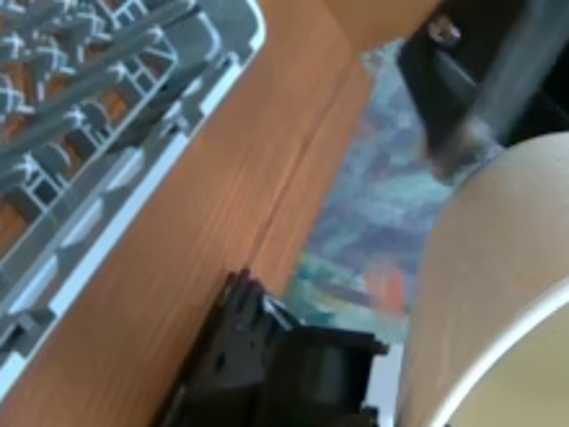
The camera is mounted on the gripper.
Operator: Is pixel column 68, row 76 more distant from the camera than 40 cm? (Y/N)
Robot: Y
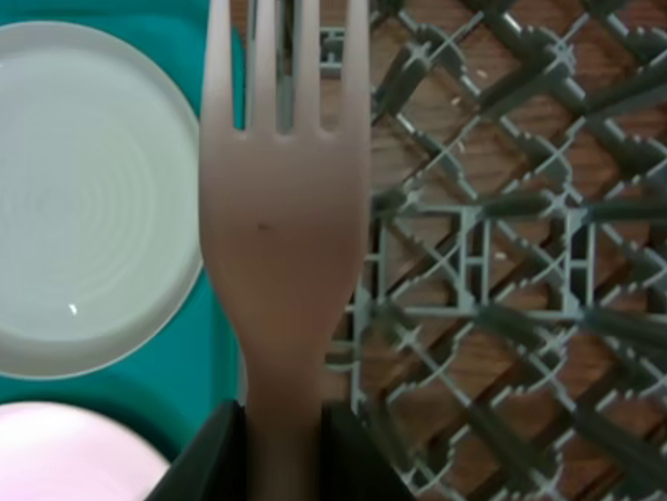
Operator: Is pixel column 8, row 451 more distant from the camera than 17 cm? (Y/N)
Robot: Y
